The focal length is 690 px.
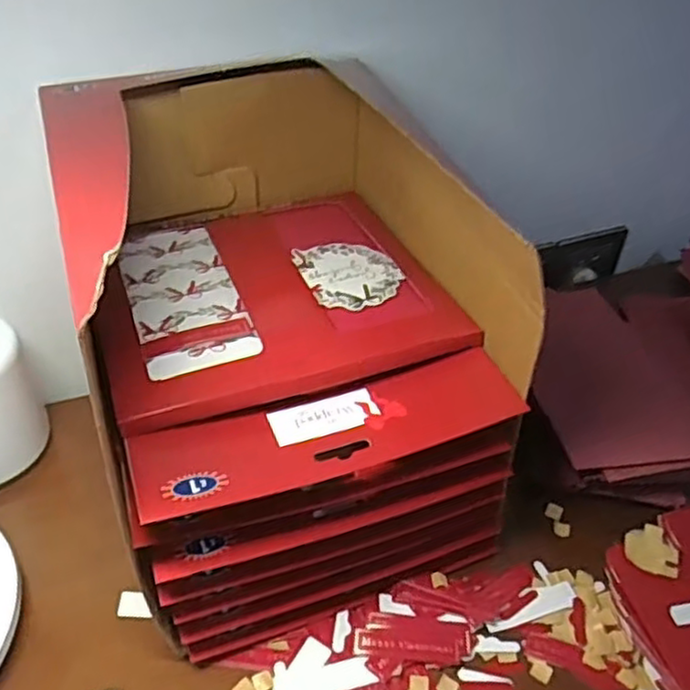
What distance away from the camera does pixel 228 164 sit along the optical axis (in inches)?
18.52

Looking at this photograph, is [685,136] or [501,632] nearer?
[501,632]

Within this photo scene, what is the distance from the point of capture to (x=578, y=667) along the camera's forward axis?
0.379m

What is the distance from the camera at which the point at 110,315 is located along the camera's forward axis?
375 mm

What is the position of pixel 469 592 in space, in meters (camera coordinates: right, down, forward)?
(0.074, 0.147, 0.409)

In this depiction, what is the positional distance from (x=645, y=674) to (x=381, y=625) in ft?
0.477

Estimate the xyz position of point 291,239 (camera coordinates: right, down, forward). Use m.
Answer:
(-0.034, -0.067, 0.440)

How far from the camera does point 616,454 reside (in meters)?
0.438

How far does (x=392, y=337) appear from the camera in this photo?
372 millimetres

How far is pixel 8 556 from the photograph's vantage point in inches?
15.42

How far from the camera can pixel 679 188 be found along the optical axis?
2.372 feet

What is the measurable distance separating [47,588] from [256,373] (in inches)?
7.11

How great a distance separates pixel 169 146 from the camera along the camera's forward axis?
0.431 metres

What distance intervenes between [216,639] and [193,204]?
0.272m

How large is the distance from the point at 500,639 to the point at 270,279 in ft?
0.798

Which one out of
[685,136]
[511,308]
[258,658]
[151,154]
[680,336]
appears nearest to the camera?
[511,308]

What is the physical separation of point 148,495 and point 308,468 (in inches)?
2.83

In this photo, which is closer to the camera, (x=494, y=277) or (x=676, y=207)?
(x=494, y=277)

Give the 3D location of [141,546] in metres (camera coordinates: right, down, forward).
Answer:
(-0.092, 0.091, 0.311)

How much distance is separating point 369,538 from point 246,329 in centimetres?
13.6

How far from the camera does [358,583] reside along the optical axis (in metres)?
0.400

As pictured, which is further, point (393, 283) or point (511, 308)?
point (393, 283)

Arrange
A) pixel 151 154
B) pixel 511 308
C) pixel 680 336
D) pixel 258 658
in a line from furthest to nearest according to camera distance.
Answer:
pixel 680 336 → pixel 151 154 → pixel 258 658 → pixel 511 308
